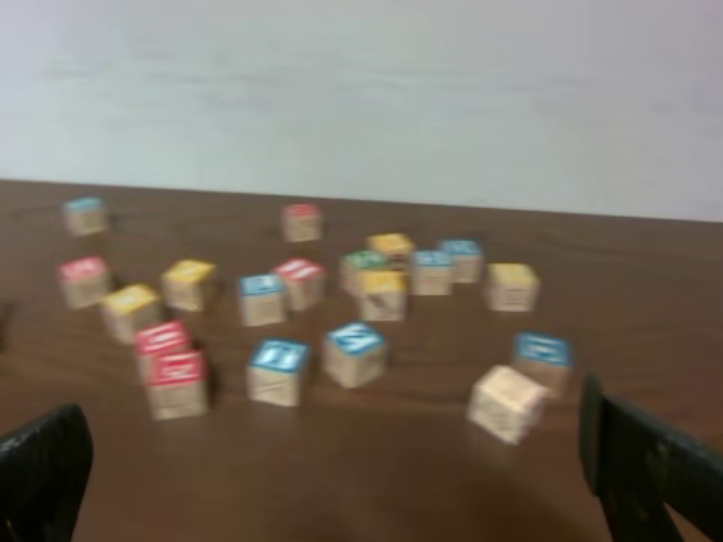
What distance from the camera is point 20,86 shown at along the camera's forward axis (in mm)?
568

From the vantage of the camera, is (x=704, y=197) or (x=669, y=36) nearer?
(x=669, y=36)

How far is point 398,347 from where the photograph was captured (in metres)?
0.383

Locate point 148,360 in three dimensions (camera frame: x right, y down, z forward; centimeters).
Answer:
(-14.1, 5.9, 31.3)

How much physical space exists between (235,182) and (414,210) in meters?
0.230

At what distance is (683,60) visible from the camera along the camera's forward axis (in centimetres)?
52.6

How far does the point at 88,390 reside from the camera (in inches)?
12.65

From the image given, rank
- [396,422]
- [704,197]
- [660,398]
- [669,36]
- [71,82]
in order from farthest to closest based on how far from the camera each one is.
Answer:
[704,197], [71,82], [669,36], [660,398], [396,422]

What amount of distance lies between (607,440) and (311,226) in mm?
441

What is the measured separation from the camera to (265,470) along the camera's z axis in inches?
11.06

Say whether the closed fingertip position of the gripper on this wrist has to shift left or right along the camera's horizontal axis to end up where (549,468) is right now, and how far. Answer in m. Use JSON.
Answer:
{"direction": "right", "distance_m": 0.117}

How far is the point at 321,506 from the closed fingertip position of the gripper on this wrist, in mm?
195

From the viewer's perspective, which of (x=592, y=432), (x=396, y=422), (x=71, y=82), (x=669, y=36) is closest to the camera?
(x=592, y=432)

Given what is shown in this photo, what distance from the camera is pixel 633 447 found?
84 millimetres

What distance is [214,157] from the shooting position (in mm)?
603

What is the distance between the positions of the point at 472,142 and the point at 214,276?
0.333 m

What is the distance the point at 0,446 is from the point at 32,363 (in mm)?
328

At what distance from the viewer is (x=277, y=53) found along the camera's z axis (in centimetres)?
53.8

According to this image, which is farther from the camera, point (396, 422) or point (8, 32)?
point (8, 32)

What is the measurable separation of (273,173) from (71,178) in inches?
10.92

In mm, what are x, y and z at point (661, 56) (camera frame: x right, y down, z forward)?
(313, -224, 525)

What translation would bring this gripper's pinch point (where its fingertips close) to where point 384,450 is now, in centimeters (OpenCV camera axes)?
(2.0, 7.5, 20.4)

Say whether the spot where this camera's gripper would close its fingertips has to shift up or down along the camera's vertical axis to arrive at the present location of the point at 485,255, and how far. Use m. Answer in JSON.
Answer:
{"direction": "up", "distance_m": 0.051}

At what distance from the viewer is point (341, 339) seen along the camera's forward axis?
13.28 inches

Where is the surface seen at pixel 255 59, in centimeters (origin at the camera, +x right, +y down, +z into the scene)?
(-12.0, -23.8, 54.2)

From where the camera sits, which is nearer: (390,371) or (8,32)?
(390,371)

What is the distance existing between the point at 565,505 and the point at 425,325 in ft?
0.549
